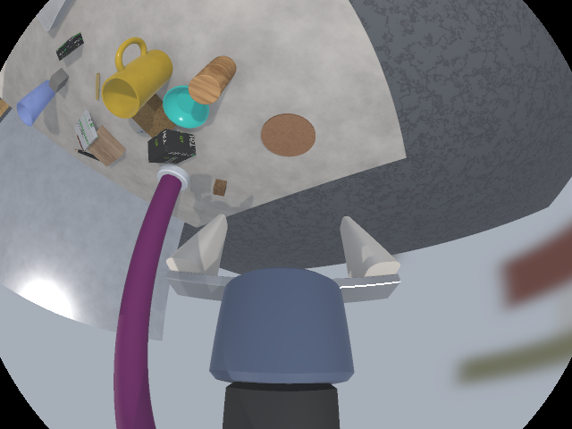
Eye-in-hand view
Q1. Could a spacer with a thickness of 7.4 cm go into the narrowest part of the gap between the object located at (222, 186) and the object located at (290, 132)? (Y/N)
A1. Y

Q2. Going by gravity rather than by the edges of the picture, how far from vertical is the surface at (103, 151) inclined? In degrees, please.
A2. 90

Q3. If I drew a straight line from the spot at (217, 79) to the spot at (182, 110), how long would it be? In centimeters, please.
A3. 14.6

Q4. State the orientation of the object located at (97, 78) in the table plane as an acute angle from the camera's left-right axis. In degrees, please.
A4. 52

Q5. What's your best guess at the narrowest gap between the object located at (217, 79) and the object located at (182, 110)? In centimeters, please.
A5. 2.2

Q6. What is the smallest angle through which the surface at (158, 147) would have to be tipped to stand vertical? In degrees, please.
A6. 36

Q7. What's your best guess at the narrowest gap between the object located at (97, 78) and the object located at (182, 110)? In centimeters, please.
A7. 16.6

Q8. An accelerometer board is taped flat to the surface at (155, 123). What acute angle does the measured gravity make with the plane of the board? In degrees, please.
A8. 90

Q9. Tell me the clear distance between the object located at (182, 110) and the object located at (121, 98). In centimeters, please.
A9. 1.4

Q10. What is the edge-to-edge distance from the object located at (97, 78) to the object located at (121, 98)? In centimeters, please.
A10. 9.8

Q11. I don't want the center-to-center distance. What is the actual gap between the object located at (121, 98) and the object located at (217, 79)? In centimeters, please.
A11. 6.4

